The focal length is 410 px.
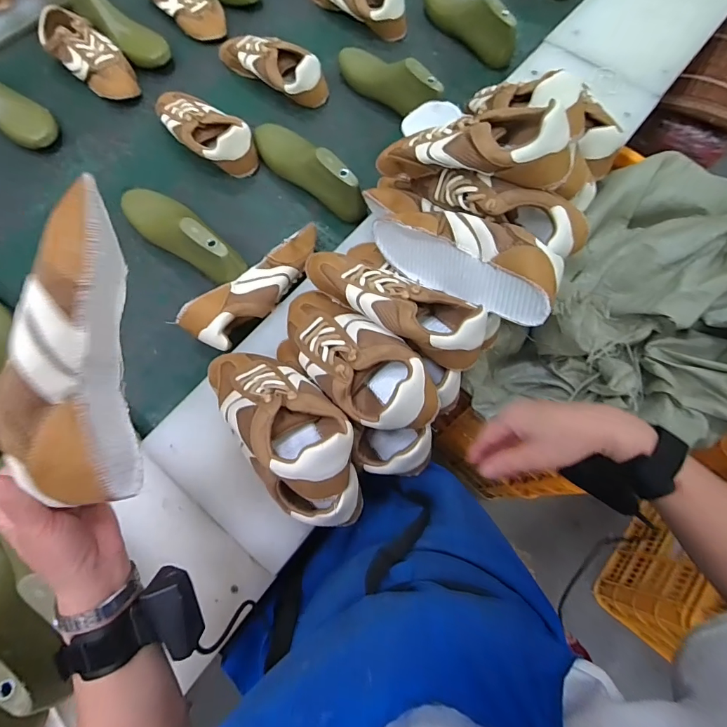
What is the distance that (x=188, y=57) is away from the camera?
0.85 metres

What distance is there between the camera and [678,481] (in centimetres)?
30.7

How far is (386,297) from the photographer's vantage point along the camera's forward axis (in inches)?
18.89

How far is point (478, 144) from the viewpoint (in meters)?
0.45

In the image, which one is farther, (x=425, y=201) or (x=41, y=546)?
(x=425, y=201)

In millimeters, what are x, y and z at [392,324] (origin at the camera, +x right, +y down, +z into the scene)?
(33, -45, 470)

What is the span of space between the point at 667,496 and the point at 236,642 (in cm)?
48.0

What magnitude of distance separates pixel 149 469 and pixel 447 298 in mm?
434

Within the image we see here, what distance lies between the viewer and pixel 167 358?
0.63 m

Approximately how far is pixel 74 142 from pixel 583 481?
994 millimetres

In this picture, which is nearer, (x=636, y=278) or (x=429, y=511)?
(x=429, y=511)

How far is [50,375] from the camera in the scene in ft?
0.88

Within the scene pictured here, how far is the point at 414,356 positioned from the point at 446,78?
67.2 centimetres

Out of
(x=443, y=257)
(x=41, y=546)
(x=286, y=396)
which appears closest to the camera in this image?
(x=41, y=546)

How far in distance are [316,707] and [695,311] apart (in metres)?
0.70

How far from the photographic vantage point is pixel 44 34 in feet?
2.56

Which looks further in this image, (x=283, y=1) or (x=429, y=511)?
(x=283, y=1)

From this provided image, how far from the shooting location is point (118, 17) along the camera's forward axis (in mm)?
791

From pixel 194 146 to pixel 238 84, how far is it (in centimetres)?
22.8

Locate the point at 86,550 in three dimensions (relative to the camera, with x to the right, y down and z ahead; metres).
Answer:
(-0.207, 0.140, 0.306)

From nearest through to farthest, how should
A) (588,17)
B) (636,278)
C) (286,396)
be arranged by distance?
(286,396) < (636,278) < (588,17)

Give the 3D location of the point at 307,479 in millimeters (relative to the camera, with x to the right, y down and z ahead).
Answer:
(-55, 114, 404)

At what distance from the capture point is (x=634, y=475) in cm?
32.5
